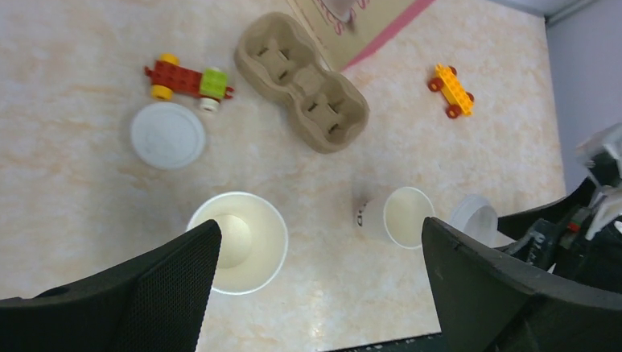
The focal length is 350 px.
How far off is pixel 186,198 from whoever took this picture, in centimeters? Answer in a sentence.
The z-distance from the camera to pixel 186,198 is 49.1 cm.
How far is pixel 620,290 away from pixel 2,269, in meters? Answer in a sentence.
The distance separating pixel 620,290 and pixel 2,269 is roughly 0.609 m.
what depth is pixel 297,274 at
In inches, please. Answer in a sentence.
The estimated depth of pixel 297,274 from the camera is 20.9 in.
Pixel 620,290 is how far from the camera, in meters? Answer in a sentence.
Pixel 620,290 has a depth from the camera of 0.248 m.
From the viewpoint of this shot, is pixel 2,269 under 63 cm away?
Yes
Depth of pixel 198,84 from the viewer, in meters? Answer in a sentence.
The z-distance from the camera to pixel 198,84 is 0.492 m.
